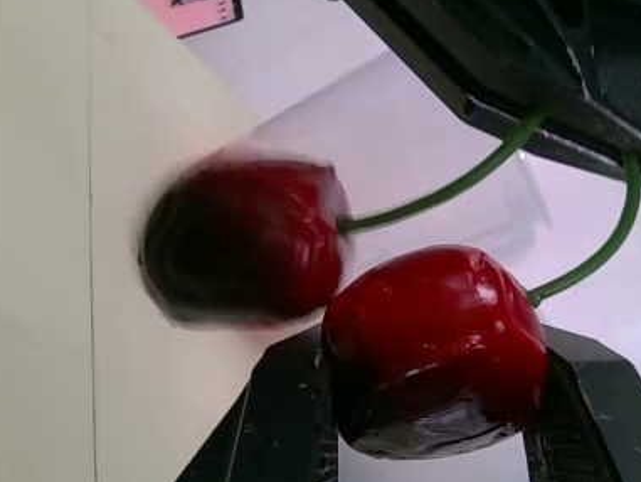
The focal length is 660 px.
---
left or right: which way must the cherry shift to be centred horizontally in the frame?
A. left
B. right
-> A.
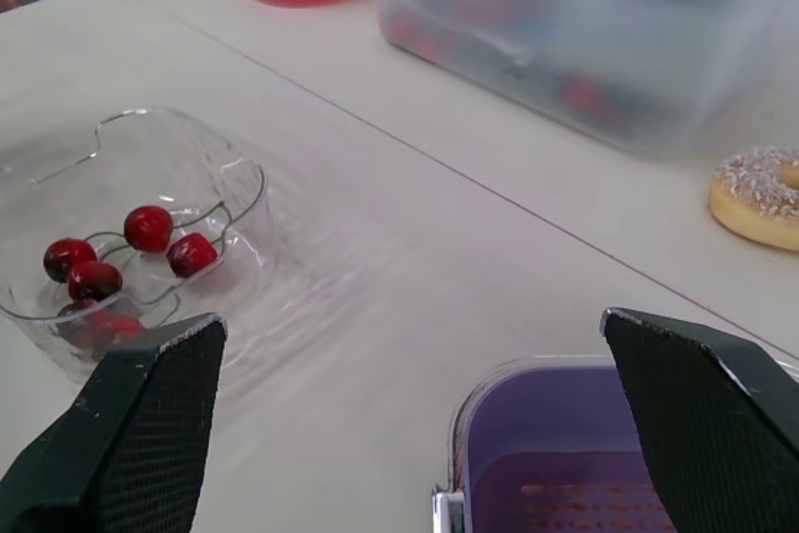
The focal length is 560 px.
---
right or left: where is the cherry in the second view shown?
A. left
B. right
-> A.
